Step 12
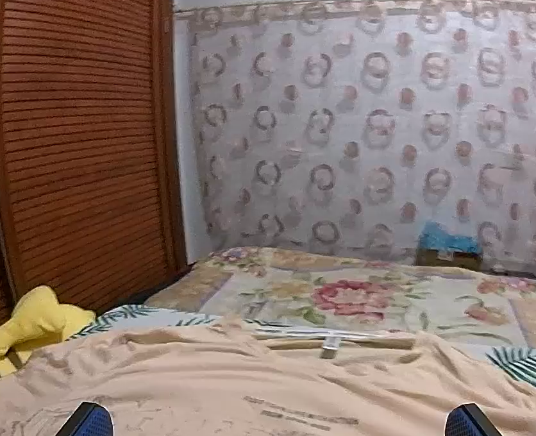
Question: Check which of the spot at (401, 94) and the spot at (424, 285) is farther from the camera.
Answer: The spot at (401, 94).

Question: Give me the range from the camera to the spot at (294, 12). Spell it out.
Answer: One hundred ninety-eight centimetres.

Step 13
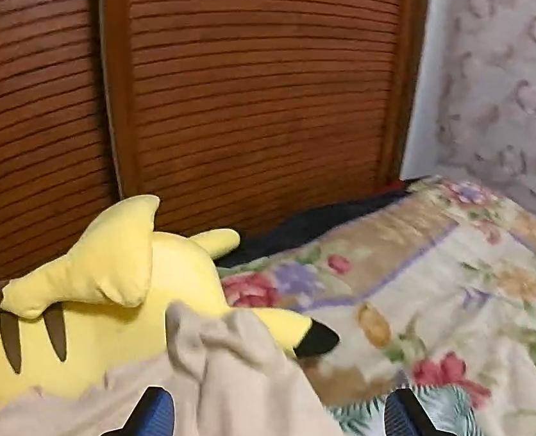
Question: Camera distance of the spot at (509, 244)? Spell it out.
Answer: Ninety centimetres.

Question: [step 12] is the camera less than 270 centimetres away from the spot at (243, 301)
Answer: Yes.

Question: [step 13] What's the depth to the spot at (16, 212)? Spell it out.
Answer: Sixty centimetres.

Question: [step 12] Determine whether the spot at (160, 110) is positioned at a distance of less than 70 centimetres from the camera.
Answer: No.

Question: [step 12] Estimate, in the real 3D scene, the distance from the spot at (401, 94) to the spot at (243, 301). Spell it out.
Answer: One hundred thirty-eight centimetres.

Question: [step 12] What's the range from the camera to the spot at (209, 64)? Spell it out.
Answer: Two hundred nineteen centimetres.

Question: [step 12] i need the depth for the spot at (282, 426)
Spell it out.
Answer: Twenty-nine centimetres.

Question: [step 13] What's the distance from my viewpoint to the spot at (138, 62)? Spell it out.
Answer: Sixty-one centimetres.

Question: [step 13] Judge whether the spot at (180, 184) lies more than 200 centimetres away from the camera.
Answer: No.

